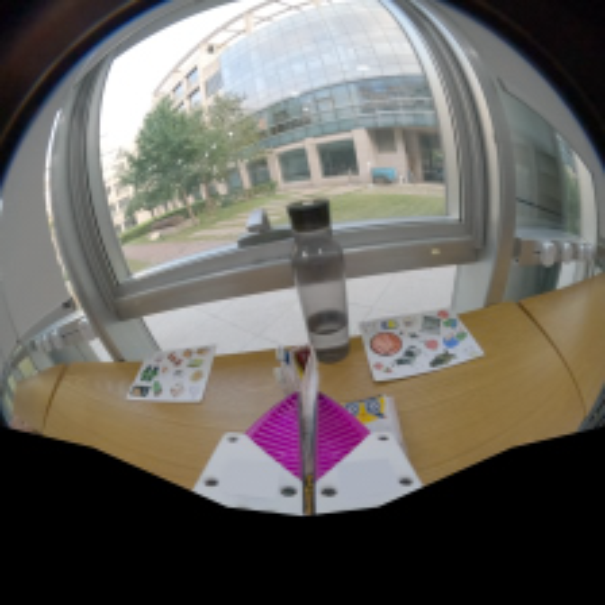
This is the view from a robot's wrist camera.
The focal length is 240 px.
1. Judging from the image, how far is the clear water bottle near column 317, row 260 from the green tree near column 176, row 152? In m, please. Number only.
0.370
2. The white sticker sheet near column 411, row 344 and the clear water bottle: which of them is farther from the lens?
white sticker sheet
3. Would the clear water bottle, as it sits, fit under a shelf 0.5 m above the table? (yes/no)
Yes.
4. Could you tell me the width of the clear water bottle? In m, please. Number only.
0.062
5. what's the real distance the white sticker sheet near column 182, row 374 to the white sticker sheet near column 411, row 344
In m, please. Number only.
0.439
